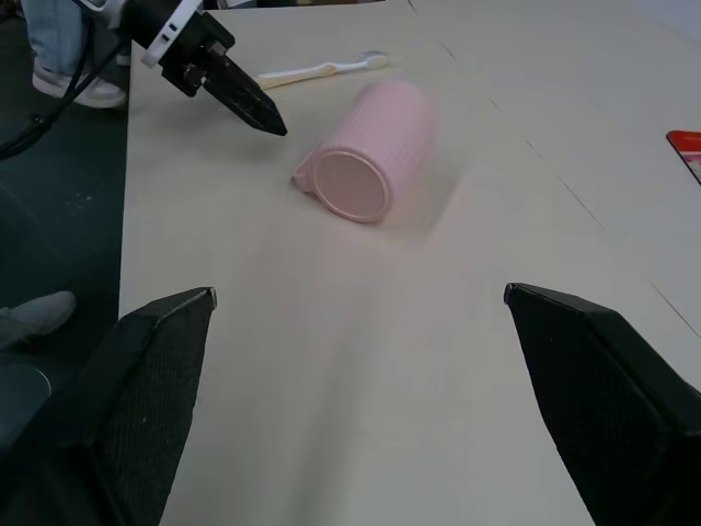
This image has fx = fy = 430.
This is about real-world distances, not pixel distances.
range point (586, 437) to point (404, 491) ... 18 cm
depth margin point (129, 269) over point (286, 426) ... 6 cm
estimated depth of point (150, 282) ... 31 cm
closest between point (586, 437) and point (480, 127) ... point (586, 437)
